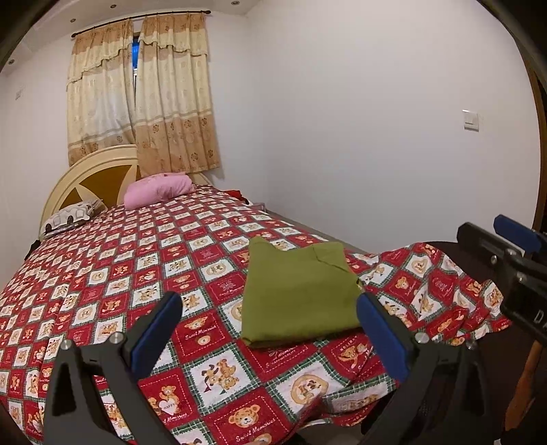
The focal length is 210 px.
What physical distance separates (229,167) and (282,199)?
65.4 cm

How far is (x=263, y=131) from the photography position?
6.663 feet

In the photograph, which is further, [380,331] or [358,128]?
[358,128]

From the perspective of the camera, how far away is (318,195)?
1.69 meters

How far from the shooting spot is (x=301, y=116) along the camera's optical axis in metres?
1.52

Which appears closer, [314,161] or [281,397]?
[281,397]

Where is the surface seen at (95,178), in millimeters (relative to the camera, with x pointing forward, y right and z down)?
(1374, -1544, -499)

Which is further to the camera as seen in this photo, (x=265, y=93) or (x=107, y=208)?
(x=265, y=93)

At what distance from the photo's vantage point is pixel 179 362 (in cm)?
25.9

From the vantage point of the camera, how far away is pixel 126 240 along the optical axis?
29.83 inches

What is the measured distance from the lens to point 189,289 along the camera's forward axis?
43.9 centimetres

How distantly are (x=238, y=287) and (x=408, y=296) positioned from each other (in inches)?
13.72

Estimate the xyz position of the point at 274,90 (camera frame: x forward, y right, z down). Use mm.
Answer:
(1636, 74, -1345)

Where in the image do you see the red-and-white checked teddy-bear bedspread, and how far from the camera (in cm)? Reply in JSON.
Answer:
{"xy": [144, 274], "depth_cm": 51.5}

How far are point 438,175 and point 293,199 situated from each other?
1362mm

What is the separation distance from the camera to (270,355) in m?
0.27

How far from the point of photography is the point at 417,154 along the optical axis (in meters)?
0.87

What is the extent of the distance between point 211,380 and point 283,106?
1947 millimetres
